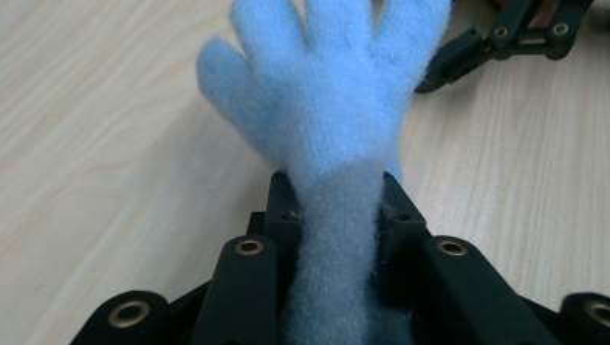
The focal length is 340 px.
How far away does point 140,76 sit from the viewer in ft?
0.581

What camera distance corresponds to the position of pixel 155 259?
13.8cm

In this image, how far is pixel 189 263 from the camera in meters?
0.139

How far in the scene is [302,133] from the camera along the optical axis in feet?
0.297

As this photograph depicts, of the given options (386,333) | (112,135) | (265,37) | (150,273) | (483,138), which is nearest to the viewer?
(386,333)

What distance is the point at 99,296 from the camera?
0.423 feet

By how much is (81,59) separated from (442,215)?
0.204 m

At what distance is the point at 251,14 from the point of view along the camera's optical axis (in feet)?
0.333

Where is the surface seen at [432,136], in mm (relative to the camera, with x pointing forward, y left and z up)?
(183, -69, 19)

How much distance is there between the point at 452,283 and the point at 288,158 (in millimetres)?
52

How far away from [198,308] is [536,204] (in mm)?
176

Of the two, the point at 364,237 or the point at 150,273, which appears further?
the point at 150,273

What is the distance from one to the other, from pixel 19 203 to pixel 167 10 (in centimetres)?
13.3

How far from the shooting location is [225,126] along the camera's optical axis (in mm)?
170

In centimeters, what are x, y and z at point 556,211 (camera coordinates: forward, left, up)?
(17.2, -12.9, -2.0)

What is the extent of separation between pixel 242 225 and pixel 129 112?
3.26 inches

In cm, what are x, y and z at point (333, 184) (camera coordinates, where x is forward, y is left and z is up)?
(8.5, -0.7, -0.3)

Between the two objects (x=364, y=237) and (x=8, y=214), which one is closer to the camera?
(x=364, y=237)

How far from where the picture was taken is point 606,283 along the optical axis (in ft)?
0.520

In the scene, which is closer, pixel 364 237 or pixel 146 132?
pixel 364 237

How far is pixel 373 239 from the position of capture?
8.1 cm

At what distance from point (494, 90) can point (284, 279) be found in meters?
0.189

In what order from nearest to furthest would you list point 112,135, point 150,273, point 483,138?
point 150,273 → point 112,135 → point 483,138
